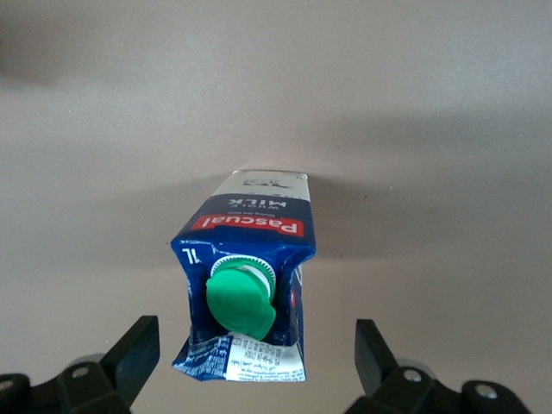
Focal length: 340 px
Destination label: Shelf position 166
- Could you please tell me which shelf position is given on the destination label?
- Shelf position 166
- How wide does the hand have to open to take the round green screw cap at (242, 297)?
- About 30mm.
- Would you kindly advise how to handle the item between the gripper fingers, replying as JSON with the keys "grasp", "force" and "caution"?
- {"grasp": "hold it by its two opposite sides", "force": "gentle but firm", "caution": "avoid squeezing hard, as the sides may crumple and any contents could spill"}
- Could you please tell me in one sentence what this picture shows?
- A blue and white Pascual milk carton with a green cap sits on a plain greyish surface, with two black gripper fingers at the bottom edge of the view.
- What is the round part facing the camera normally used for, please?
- It is normally used to close the opening and let the contents be poured when removed.
